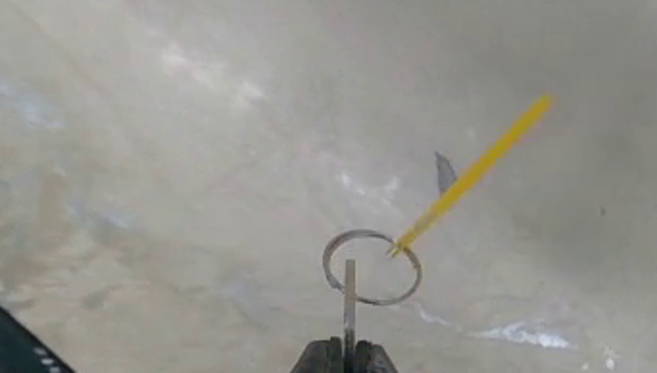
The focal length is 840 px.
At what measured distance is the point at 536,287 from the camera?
0.232 metres

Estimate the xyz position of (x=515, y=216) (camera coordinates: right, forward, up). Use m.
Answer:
(0.052, 0.232, -0.009)

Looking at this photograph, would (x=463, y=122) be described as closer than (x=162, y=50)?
Yes

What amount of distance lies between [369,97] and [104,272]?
0.116 meters

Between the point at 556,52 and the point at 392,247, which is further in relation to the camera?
the point at 392,247

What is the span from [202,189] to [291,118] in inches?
1.55

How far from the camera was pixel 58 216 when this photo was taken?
297 mm

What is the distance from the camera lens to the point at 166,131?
27.4cm

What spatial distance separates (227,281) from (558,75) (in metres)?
0.122

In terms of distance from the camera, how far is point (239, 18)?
0.259m

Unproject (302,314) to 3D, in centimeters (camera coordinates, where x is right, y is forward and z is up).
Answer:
(-0.8, 26.4, -4.1)

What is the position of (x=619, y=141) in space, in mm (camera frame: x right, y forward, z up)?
(77, 219, 12)

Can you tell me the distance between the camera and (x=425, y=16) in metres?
0.236

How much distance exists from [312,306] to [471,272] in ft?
0.175

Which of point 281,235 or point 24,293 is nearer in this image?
point 281,235

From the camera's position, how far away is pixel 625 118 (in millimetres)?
218

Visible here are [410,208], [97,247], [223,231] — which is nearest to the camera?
[410,208]

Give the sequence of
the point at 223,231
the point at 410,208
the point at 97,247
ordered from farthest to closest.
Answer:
the point at 97,247, the point at 223,231, the point at 410,208

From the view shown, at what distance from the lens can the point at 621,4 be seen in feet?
0.704

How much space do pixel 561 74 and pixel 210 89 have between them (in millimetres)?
108

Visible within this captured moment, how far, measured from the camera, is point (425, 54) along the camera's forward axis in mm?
237

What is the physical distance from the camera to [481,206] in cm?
23.6

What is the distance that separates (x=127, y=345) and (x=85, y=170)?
0.062 m
